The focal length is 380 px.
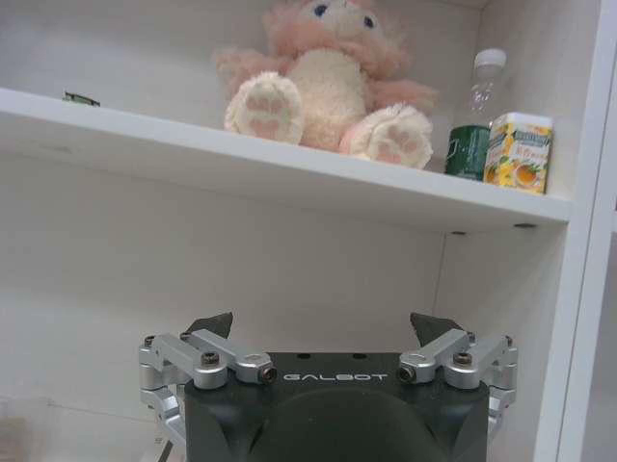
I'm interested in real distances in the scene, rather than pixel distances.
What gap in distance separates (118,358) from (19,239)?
211mm

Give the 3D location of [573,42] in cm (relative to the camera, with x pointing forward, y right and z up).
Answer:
(34.2, 24.5, 17.5)

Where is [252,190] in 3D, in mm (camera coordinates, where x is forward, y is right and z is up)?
(448, -62, 52)

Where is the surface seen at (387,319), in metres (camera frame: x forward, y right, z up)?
(0.528, 0.116, -0.119)

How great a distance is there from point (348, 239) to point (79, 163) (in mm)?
368

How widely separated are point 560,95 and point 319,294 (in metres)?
0.35

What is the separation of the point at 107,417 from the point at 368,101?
52.4 cm

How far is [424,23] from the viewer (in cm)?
55.4

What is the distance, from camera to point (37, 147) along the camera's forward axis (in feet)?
1.39

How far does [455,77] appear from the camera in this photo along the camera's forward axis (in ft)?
1.81

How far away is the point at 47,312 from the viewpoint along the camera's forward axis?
19.94 inches

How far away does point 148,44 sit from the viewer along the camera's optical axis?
0.53m

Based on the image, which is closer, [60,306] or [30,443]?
[30,443]

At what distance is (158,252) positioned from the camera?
51.7 cm

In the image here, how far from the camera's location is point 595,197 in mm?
307

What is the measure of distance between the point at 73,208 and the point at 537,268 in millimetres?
557

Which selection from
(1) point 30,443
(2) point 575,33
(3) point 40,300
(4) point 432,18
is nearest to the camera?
(2) point 575,33

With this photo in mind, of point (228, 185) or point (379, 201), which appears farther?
point (228, 185)

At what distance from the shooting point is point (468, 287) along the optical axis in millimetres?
449

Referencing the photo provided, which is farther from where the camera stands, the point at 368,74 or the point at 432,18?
the point at 432,18

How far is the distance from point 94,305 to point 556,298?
532mm

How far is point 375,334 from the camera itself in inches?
20.72

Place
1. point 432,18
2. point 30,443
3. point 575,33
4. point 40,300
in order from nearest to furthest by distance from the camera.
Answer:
point 575,33 < point 30,443 < point 40,300 < point 432,18
